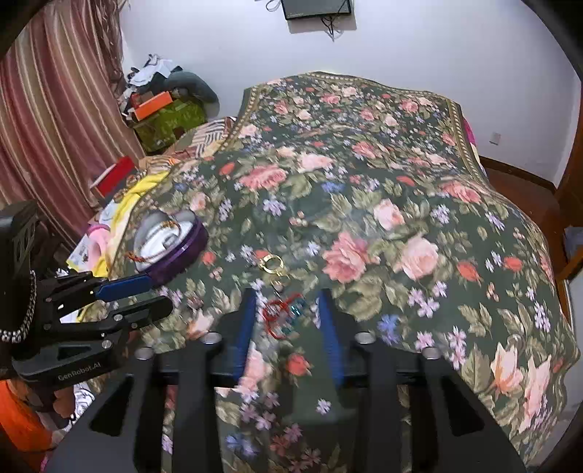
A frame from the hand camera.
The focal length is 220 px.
Operator: Of the spot at pixel column 360, row 353 and the spot at pixel column 235, row 128, which one is farther from the camera?
Robot: The spot at pixel column 235, row 128.
Operator: Depth estimate for the spot at pixel column 100, row 239, please. Roughly is fine.
Robot: ~53 cm.
Operator: I'm trying to tell which is farther from the camera, the spot at pixel column 243, row 205 or the spot at pixel column 163, row 164.
Robot: The spot at pixel column 163, row 164.
